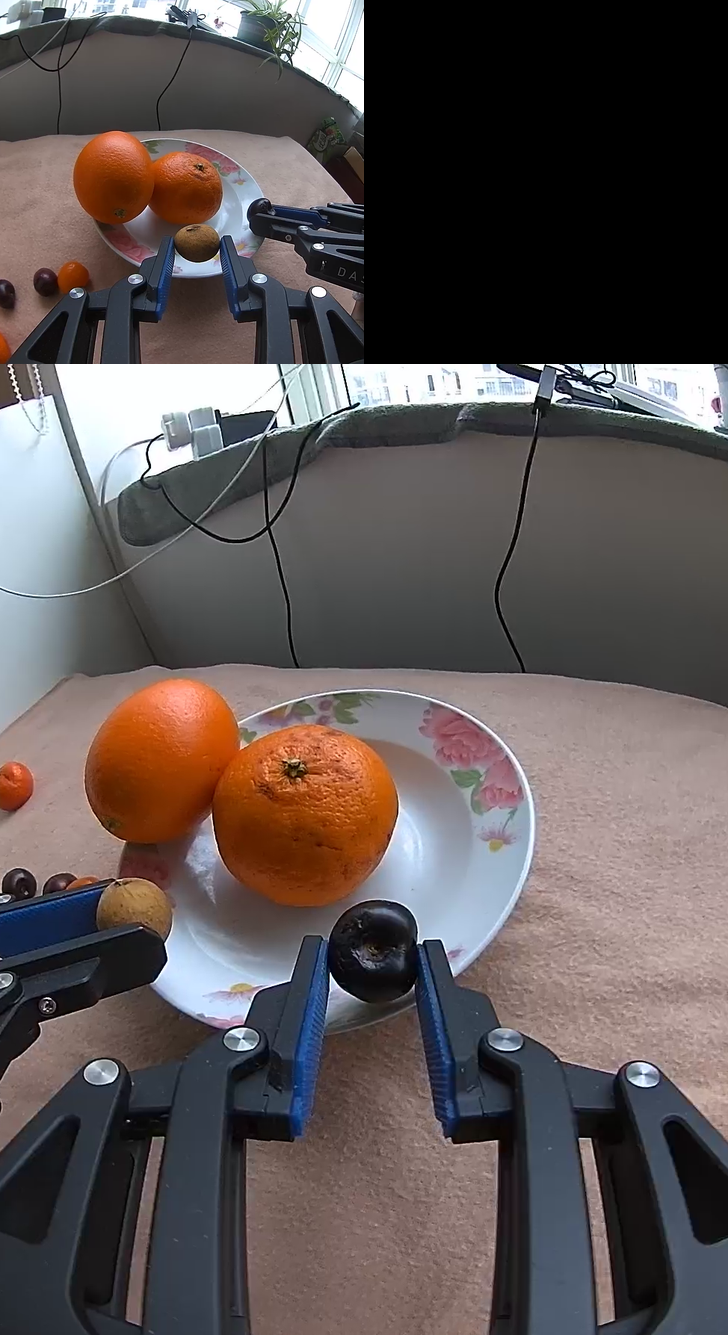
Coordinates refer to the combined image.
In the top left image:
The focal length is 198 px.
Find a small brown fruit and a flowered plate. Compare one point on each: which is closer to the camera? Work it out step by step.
Small brown fruit: pixel (197, 242), depth ≈ 11.2 cm
Flowered plate: pixel (243, 189), depth ≈ 23.0 cm
Comparison: 11.2 < 23.0
Closer: small brown fruit
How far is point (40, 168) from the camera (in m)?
0.20
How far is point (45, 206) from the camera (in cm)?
16.6
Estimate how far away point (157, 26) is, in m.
0.29
